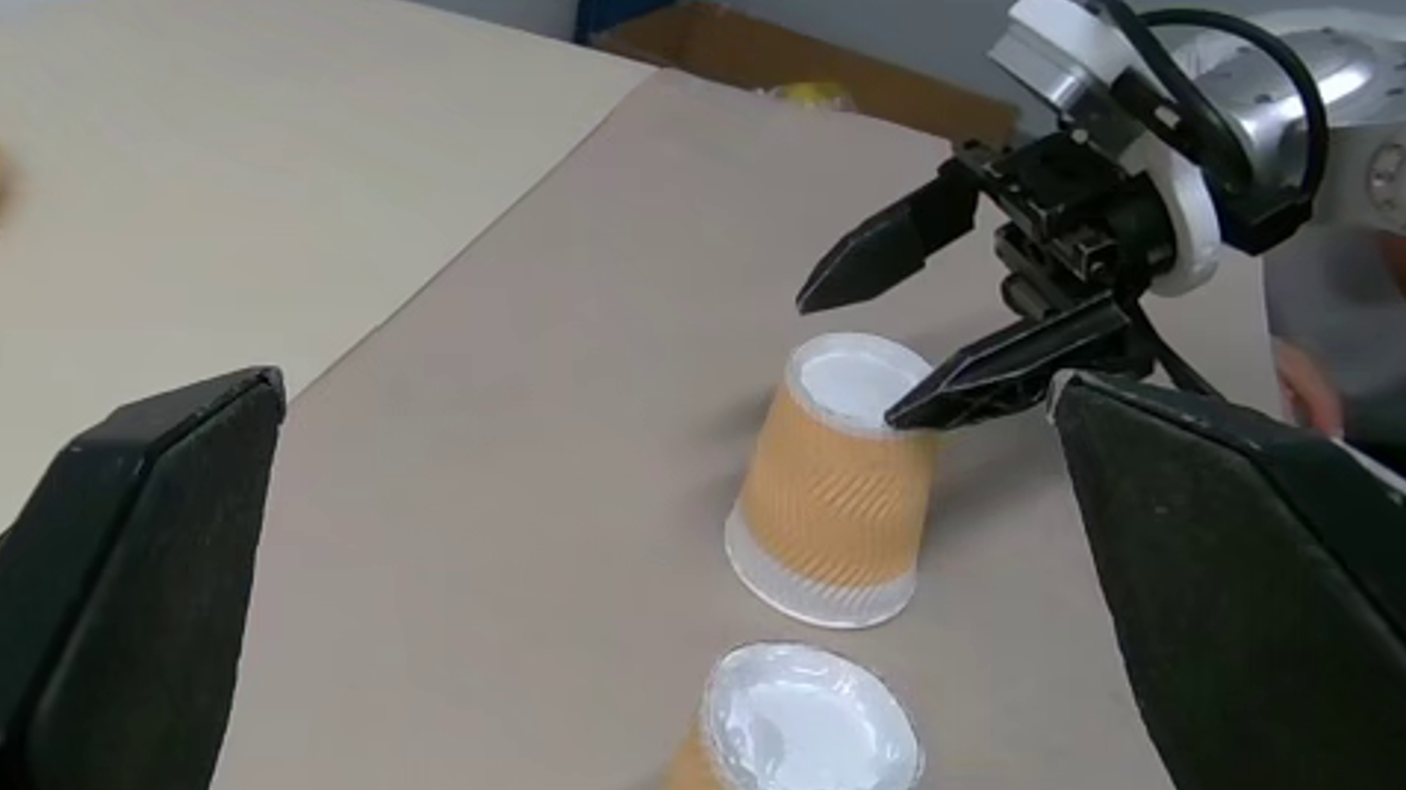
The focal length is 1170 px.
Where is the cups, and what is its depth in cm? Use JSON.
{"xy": [835, 481], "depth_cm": 37.5}
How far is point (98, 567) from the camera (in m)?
0.067
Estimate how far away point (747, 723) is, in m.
0.253
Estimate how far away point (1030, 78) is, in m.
0.350
